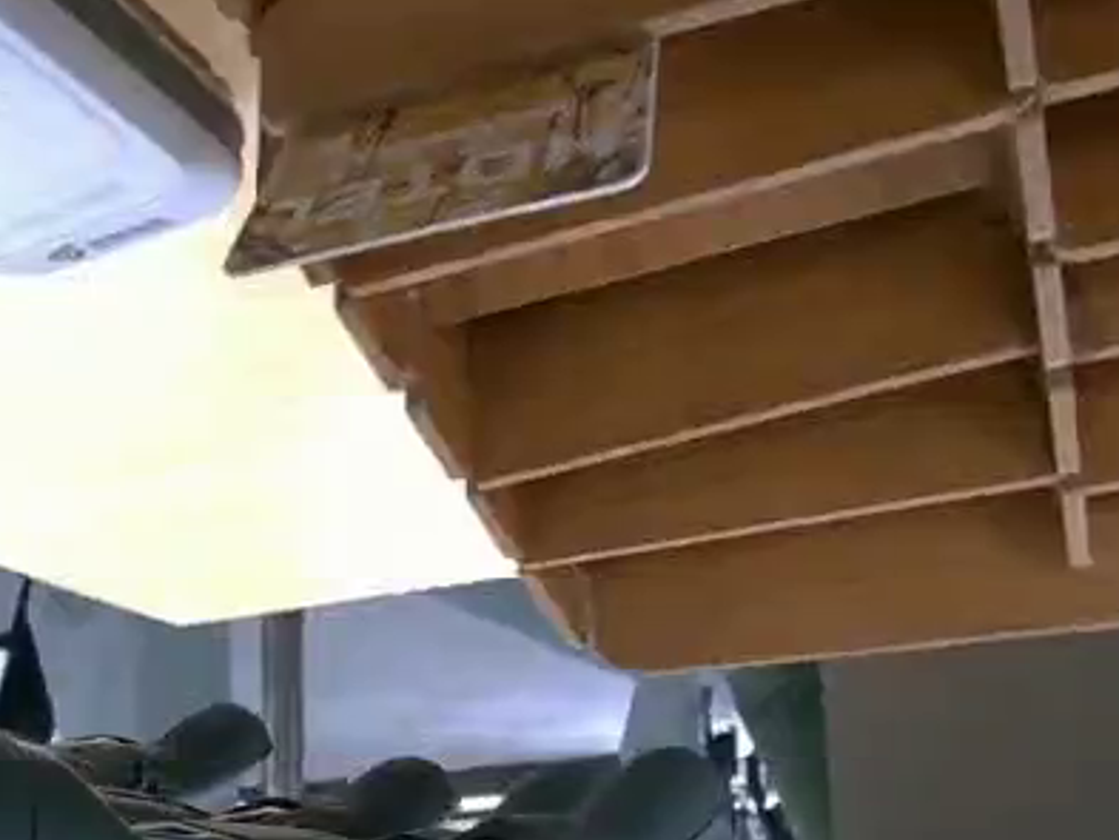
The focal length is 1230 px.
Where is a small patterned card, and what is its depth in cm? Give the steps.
Pixel: (448, 160)
Edge pixels: (257, 199), (656, 108)
Apparent size = √((656 - 257)² + (199 - 108)²) = 409 px
Actual size ≈ 5.3 cm
Distance from the camera = focal length × actual size / apparent size = 1230 × 5.3 / 409 = 15.9 cm
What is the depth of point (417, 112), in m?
0.167
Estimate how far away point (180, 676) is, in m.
1.686
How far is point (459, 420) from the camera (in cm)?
23.5
